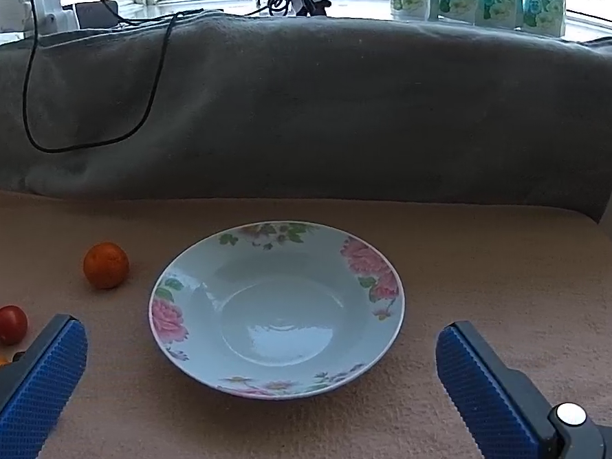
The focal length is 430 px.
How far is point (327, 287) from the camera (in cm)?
32.4
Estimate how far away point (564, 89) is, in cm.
31.7
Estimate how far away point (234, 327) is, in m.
0.299
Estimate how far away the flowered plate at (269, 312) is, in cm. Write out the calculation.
Actual size ≈ 17.4 cm
Edge pixels: (149, 310), (403, 310)
Size in pixels = 403 - 149 = 254 px
Distance = focal length × actual size / size in pixels = 430 × 17.4 / 254 = 29.5 cm
